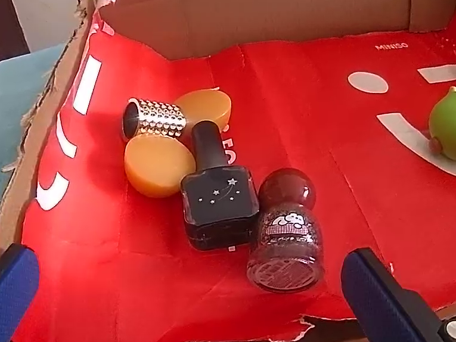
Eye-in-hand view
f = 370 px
To grasp the black bottle @ x=219, y=196, what opening width is needed? Roughly is fine. Answer: about 3cm
Quick check: how far is the black bottle @ x=219, y=196 from the glittery nail polish bottle @ x=285, y=260? Roughly is fine. Answer: about 5cm
